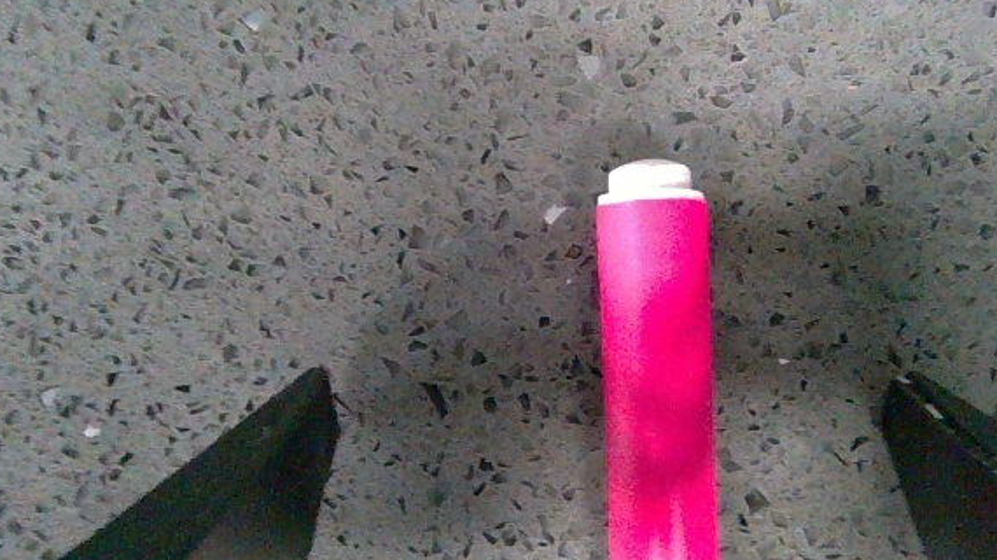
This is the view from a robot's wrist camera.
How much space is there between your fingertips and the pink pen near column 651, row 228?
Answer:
It measures 26 millimetres.
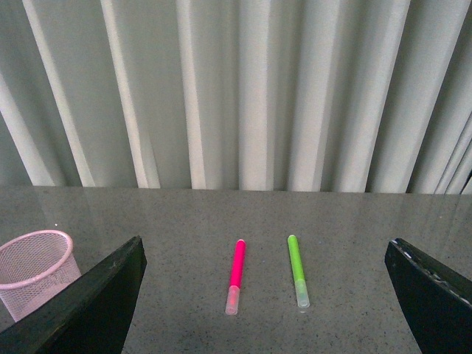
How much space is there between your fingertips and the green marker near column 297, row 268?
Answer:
It measures 356 millimetres.
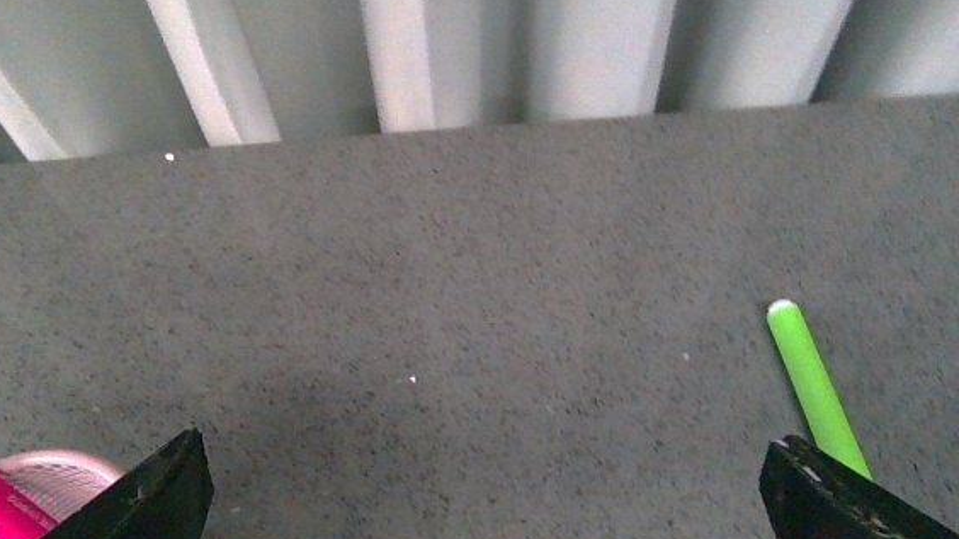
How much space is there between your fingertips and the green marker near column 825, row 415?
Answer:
It measures 266 millimetres.
